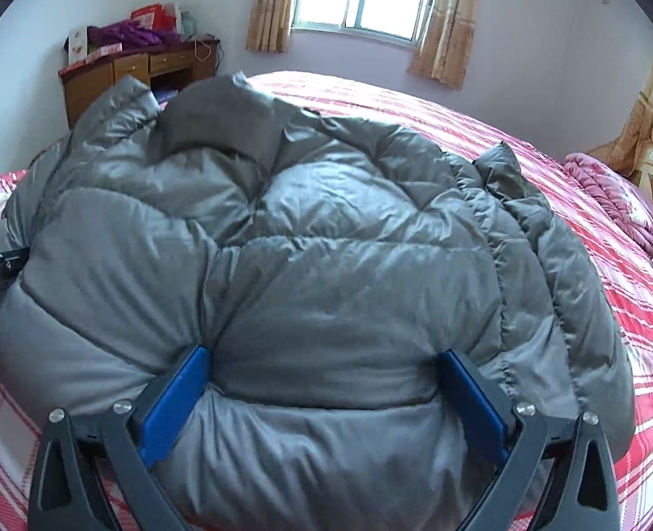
I need to know which is nearer the camera, pixel (385,227) or pixel (365,457).
pixel (365,457)
Quick sanity check: pixel (223,209) more than 5.3 cm out from the camera? Reply YES or NO.
YES
how far away is pixel (213,115) from the camera in this shot
(in centimetres) Just the number.
15.7
At what distance from the camera does pixel (261,452) appear in centimetres? Just the number.
7.5
Tell me the distance between pixel (385,227) and pixel (261,452). (in centimetres) Just the number.
11.2
Guess how far pixel (434,419) is from the lens. (in centimetres) Just the number.
8.8
Does pixel (507,310) lie beyond 6 cm of the camera? Reply YES or NO.
YES
Work out how far pixel (213,115) is from pixel (223,209). (in centimetres) Just the number.
8.2
